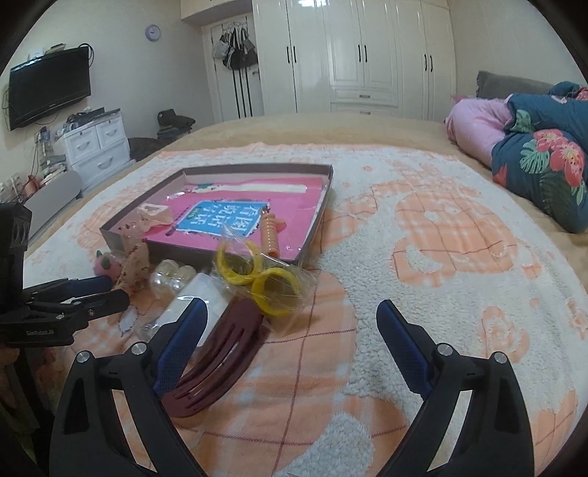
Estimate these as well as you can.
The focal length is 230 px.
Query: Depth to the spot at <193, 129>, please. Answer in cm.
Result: Estimated at 254.6 centimetres.
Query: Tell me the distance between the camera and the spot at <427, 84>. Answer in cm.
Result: Somewhere near 175.4 centimetres.
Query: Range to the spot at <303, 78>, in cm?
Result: Approximately 205.7 centimetres.
